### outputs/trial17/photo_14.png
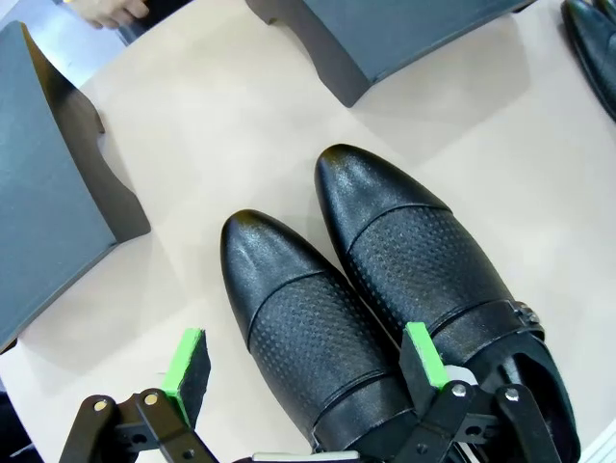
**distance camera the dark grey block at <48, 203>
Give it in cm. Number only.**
20.4

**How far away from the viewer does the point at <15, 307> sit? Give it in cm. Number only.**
20.4

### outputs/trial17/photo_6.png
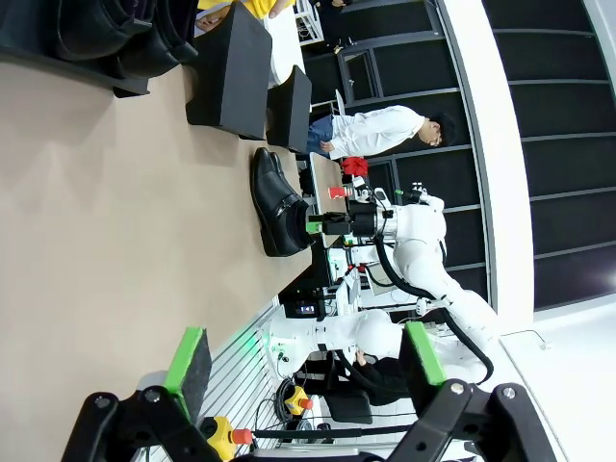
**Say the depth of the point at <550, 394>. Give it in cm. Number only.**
257.5

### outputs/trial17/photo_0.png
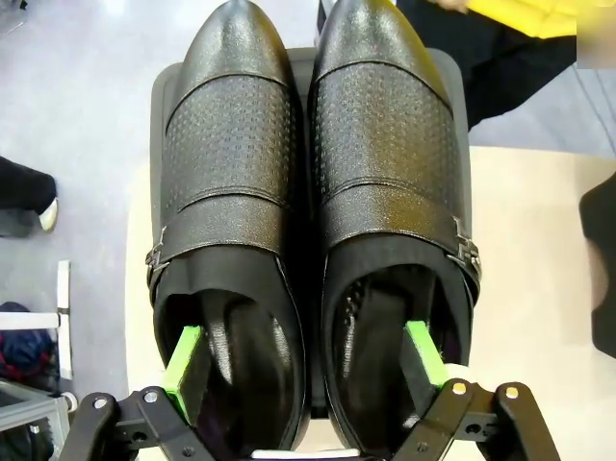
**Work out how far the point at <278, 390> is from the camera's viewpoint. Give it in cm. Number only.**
13.1

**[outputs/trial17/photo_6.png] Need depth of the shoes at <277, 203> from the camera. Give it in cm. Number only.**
80.8

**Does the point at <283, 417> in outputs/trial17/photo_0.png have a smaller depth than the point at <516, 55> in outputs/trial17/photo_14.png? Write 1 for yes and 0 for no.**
1

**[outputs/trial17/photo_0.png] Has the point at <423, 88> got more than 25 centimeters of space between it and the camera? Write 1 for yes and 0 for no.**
0

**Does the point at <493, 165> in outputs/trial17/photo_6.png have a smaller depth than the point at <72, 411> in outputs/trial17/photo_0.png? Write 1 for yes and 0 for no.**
0

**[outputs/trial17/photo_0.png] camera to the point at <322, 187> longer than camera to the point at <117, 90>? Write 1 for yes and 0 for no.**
0

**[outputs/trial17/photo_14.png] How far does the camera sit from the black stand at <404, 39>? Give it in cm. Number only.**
20.5

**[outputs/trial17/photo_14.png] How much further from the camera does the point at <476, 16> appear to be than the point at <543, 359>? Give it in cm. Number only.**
6.2

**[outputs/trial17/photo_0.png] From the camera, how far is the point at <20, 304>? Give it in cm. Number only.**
123.2

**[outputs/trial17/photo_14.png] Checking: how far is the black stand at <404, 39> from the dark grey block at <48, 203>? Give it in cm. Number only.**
27.6

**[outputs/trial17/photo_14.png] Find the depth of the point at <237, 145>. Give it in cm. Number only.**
27.4

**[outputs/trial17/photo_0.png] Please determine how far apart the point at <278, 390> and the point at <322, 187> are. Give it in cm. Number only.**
8.6

